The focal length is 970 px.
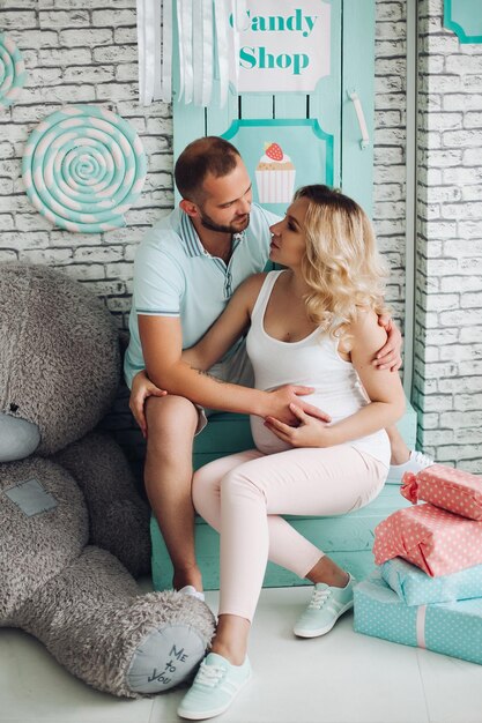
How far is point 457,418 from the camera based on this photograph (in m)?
3.13

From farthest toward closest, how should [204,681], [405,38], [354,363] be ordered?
1. [405,38]
2. [354,363]
3. [204,681]

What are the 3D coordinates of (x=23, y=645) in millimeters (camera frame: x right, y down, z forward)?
(-544, 710, 2418)

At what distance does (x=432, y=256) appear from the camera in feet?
9.81

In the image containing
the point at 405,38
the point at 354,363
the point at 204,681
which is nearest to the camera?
the point at 204,681

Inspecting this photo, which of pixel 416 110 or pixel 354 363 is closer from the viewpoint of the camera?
pixel 354 363

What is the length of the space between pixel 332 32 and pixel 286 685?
1893 millimetres

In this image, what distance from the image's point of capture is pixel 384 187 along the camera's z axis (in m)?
3.11

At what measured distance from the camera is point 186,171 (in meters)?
2.55

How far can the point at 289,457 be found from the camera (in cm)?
243

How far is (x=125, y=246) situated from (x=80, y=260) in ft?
0.50

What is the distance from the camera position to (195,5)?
2.12 m

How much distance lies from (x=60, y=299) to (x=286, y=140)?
2.78 ft

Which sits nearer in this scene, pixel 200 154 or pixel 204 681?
pixel 204 681

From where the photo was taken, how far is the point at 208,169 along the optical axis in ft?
8.20

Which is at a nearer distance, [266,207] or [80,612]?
[80,612]

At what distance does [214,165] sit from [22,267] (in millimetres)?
740

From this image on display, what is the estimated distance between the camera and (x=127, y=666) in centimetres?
210

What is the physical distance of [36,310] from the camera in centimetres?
281

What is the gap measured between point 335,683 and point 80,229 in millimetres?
1602

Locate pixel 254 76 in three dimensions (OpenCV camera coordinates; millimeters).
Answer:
(42, -869, 2947)

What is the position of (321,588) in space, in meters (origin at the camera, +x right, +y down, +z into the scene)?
(0.21, 0.58, 2.48)

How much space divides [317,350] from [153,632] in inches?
32.2
